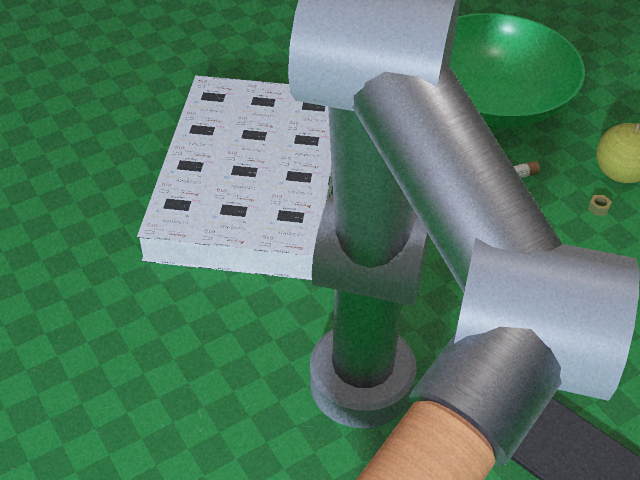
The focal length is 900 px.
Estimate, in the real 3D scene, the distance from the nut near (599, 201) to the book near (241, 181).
36.6 cm
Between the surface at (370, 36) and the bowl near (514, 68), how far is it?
68.2 cm
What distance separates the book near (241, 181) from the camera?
89.3 cm
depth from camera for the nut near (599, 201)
92.4 cm
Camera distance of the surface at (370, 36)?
42.7 cm
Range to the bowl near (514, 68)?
106.8 cm
